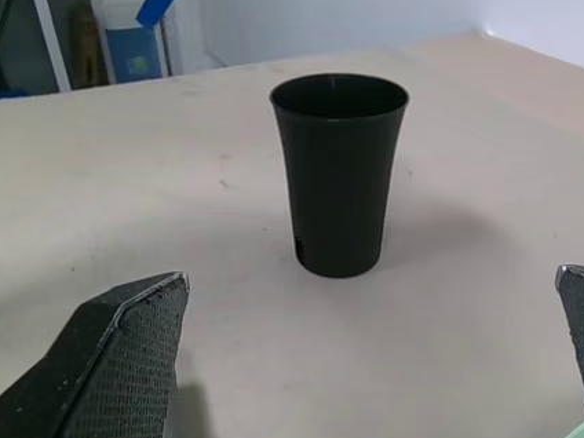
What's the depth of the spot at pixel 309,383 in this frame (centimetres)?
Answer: 26.3 cm
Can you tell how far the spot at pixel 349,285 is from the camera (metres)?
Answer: 0.324 m
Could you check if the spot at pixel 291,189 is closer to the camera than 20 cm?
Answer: no
